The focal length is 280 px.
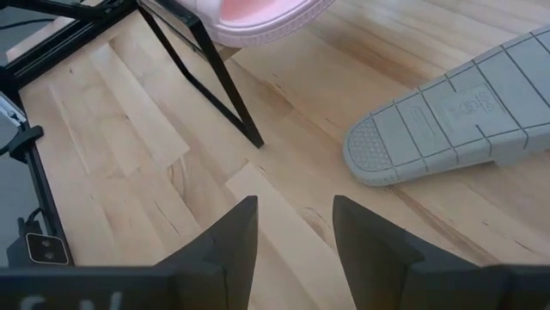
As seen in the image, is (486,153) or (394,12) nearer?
(486,153)

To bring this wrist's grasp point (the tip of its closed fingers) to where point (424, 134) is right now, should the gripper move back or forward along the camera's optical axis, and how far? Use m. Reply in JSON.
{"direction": "forward", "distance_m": 0.148}

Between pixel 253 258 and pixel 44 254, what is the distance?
0.346 meters

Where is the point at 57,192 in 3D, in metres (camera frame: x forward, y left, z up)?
(0.406, 0.319, -0.053)

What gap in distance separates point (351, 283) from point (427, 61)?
355 millimetres

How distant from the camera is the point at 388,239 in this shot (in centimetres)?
6.9

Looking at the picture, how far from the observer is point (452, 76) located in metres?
0.266

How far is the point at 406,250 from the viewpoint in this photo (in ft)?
0.209

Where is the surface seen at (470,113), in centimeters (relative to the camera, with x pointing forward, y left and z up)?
(24.6, -17.7, 3.9)

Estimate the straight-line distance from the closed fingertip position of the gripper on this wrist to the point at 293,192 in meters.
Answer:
0.207

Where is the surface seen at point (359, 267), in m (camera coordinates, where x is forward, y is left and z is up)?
(0.082, -0.026, -0.033)

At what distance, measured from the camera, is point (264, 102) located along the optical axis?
0.389 meters

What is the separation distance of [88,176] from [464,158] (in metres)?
0.471

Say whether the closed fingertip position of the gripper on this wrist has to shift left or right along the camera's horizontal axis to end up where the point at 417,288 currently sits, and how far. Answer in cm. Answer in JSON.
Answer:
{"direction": "right", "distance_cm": 1.9}

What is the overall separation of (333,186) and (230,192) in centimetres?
12.2

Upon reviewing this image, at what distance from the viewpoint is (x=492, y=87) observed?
9.69 inches

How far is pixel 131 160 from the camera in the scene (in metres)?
0.400

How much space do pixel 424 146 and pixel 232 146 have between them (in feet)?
0.732

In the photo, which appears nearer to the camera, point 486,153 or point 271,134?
point 486,153

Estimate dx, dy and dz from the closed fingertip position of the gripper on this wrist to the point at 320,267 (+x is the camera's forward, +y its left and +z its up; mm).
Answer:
(162, -36, -90)

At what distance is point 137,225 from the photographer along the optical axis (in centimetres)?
34.6

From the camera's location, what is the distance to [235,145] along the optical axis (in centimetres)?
36.5

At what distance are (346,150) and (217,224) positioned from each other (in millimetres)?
239

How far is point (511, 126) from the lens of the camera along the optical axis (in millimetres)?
229

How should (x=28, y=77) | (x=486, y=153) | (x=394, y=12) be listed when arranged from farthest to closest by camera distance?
1. (x=28, y=77)
2. (x=394, y=12)
3. (x=486, y=153)

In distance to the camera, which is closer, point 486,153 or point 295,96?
point 486,153

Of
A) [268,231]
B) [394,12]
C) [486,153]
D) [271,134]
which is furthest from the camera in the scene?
[394,12]
